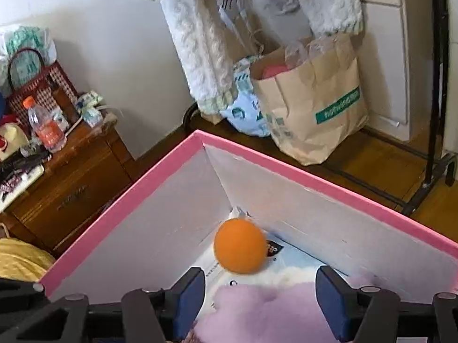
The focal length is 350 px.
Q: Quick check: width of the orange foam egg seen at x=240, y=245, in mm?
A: Just about 39 mm.
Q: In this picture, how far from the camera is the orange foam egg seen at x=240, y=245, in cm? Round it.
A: Estimated at 24 cm.
